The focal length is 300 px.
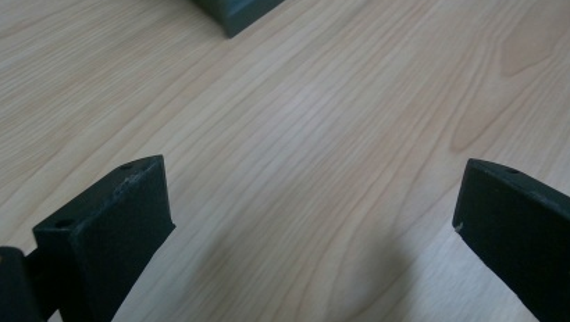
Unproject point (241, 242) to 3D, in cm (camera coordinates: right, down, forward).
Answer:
(-1.7, 3.2, 11.7)

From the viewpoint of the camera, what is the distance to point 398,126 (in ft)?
0.464

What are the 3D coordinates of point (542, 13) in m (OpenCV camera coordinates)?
(0.153, -0.088, 0.178)

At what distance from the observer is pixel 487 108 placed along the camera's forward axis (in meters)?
0.146

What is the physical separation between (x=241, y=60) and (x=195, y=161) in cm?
6.3

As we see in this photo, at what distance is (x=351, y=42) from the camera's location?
6.56 inches

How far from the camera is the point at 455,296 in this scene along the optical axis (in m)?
0.108

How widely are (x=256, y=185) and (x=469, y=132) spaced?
0.333ft

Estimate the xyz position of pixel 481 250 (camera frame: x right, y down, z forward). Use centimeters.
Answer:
(5.3, 2.4, 8.1)

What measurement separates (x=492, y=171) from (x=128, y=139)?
13.9 cm

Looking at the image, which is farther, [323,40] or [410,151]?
[323,40]

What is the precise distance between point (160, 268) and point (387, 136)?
110 millimetres

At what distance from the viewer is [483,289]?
4.31 inches

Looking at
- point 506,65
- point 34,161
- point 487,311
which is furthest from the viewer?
point 506,65

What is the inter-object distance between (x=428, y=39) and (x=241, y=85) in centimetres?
10.8

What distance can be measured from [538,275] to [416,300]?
4.9cm

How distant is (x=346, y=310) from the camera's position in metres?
0.106

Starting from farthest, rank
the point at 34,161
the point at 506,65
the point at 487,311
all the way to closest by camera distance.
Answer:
the point at 506,65, the point at 34,161, the point at 487,311

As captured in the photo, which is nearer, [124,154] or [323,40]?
[124,154]

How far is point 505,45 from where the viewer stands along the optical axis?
166 mm

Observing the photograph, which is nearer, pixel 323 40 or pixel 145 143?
pixel 145 143

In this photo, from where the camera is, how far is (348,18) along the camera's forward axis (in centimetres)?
17.6

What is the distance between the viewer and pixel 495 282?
0.362 feet
